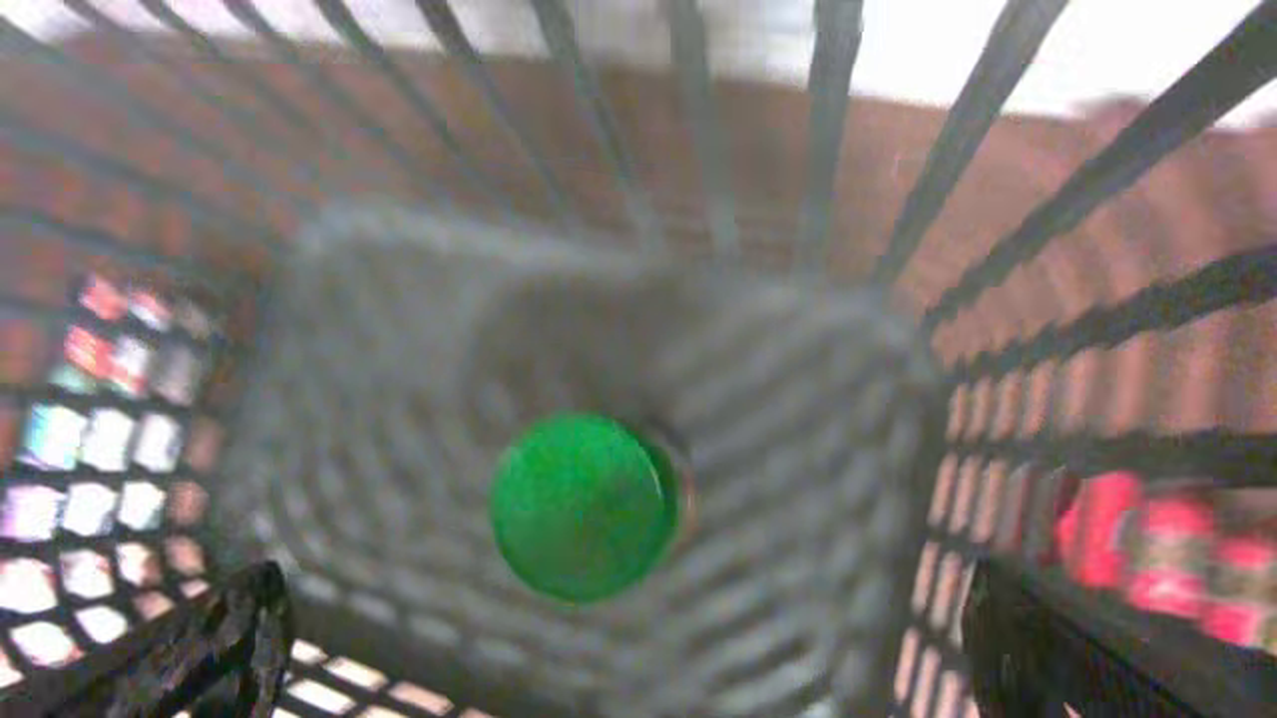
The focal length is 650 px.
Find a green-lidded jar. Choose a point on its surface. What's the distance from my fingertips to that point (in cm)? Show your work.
Where the fingertips would meet: at (631, 595), depth: about 9.5 cm
Green-lidded jar: at (591, 487), depth: about 22.6 cm
Forward = object depth - fingertip depth = 22.6 - 9.5 = 13.1 cm
Right of the fingertips: about -1.4 cm
Down from the fingertips: about 1.1 cm
Distance = sqrt(forward^2 + right^2 + down^2) = sqrt(13.1^2 + (-1.4)^2 + 1.1^2) = 13.2 cm
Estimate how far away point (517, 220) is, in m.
0.321
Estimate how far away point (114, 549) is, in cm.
30.9
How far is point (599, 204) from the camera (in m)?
0.291
